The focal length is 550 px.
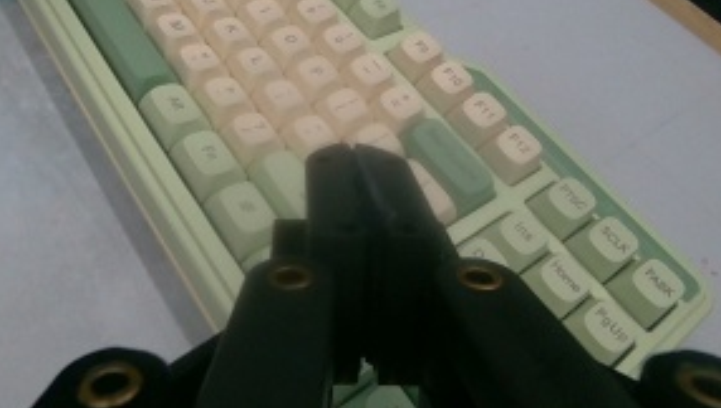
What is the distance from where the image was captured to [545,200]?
0.202m

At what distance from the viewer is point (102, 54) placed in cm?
19.5

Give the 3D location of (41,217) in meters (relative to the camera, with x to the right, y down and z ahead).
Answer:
(-0.106, 0.005, 0.173)

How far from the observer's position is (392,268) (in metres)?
0.079

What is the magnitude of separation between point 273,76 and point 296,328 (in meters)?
0.154

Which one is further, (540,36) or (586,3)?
(586,3)

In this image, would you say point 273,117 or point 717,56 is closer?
point 273,117

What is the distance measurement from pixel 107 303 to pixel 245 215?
0.170 ft

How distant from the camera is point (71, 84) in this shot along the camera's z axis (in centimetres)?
19.8

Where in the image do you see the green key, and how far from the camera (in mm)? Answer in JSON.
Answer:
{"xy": [447, 157], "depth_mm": 199}

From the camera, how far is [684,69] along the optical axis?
1.199 ft

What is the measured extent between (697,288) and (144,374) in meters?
0.205

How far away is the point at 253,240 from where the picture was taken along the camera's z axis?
0.537 feet

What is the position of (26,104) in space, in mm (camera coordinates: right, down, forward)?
(-127, -38, 195)

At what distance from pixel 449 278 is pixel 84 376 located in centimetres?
4.6

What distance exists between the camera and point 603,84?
32.7 centimetres

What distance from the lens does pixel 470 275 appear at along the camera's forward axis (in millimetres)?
77

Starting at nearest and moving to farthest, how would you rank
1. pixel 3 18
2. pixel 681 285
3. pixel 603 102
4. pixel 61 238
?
pixel 61 238 < pixel 681 285 < pixel 3 18 < pixel 603 102
